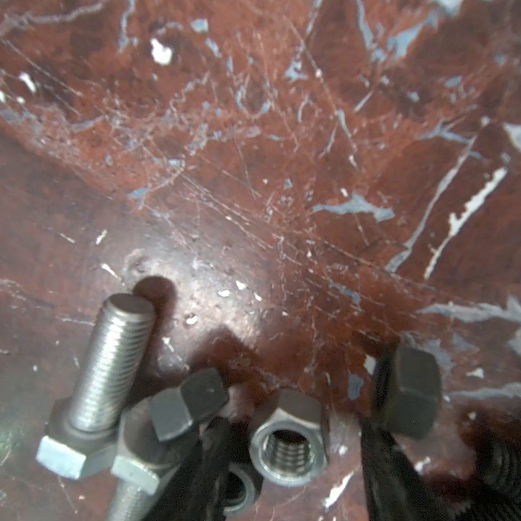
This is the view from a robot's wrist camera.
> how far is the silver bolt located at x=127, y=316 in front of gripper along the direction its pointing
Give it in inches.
Looks like 0.3 in.
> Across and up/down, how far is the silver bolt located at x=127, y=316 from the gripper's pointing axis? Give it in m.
You'd move 0.048 m left and 0.035 m up.
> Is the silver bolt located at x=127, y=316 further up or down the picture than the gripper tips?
The silver bolt located at x=127, y=316 is further up in the picture.
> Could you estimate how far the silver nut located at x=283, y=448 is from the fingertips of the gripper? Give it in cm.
It measures 1.0 cm.
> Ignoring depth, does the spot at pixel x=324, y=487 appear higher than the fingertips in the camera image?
No.
